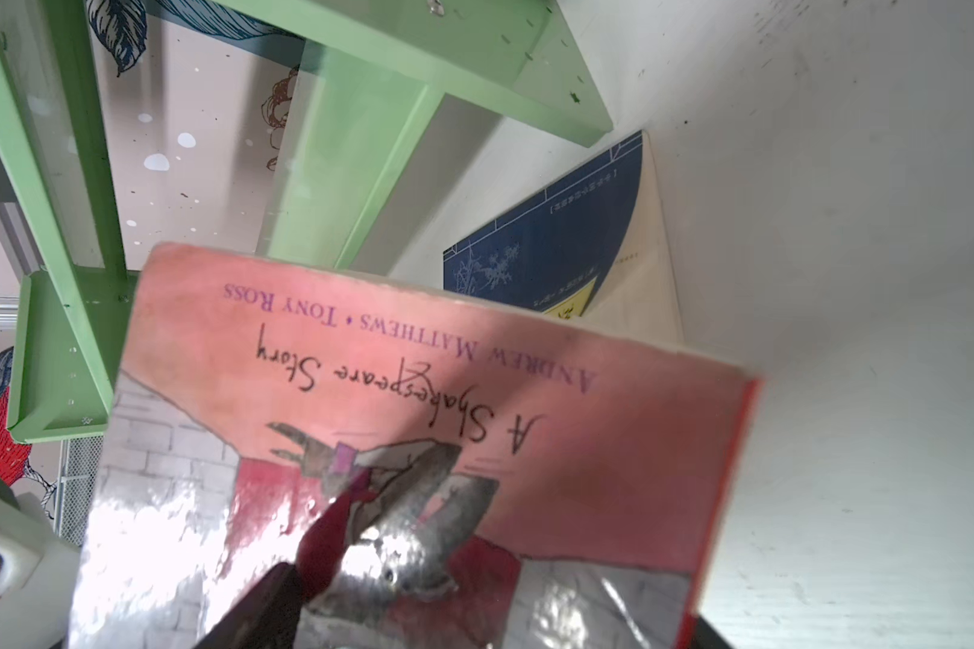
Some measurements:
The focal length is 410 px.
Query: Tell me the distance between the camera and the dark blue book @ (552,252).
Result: 26.6 cm.
